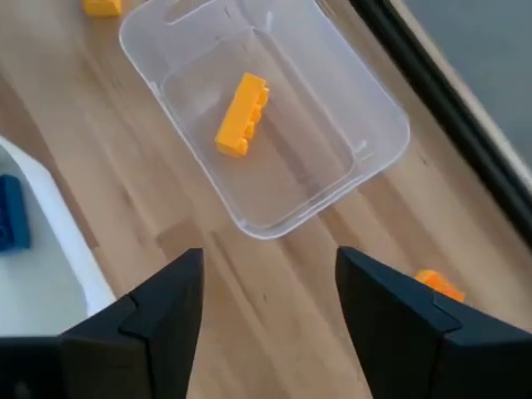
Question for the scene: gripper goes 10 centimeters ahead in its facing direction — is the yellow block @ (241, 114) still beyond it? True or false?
true

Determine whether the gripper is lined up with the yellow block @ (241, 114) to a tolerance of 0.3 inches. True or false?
false

